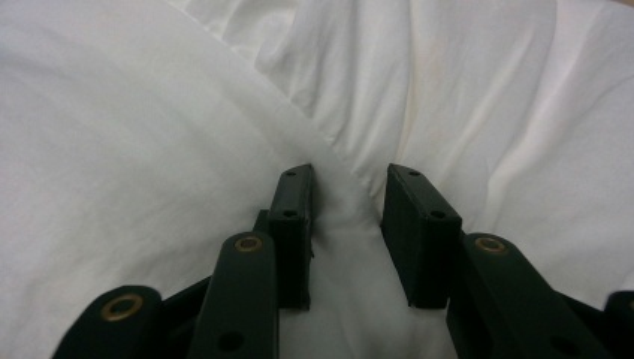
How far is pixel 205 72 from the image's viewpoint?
0.463ft

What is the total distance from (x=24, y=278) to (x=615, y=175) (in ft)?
0.694

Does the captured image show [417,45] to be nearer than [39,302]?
No

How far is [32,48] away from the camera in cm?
14.4

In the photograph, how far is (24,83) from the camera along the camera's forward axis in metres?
0.135

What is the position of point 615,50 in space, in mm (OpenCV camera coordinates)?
(148, -65, 160)

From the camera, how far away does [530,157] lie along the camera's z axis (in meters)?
0.136

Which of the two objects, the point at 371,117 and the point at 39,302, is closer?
the point at 39,302

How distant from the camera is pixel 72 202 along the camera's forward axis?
11.0 centimetres

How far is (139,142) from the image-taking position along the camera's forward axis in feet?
0.413

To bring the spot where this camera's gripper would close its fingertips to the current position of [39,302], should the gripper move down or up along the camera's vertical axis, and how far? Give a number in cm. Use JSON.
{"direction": "down", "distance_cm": 2.8}

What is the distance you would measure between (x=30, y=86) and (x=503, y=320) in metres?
0.181

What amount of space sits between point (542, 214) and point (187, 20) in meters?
0.178

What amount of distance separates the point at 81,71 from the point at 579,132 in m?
0.218

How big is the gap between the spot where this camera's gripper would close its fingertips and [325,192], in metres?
0.014

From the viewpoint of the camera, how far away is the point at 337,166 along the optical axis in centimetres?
12.9

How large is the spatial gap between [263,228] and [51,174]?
0.087m

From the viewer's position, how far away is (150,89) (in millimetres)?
137

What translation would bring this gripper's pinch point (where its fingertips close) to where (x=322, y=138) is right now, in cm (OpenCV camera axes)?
(-0.6, -2.5, 2.0)

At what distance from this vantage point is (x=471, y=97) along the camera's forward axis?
5.67 inches

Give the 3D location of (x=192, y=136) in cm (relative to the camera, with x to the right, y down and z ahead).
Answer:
(-4.9, -1.7, 12.9)

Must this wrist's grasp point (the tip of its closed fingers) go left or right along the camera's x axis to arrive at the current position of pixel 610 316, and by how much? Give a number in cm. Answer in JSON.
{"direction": "right", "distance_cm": 4.5}

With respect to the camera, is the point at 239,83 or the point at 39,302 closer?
the point at 39,302

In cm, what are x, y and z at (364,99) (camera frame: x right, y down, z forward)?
(2.1, -3.4, 13.8)

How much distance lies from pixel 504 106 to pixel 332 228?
95 millimetres
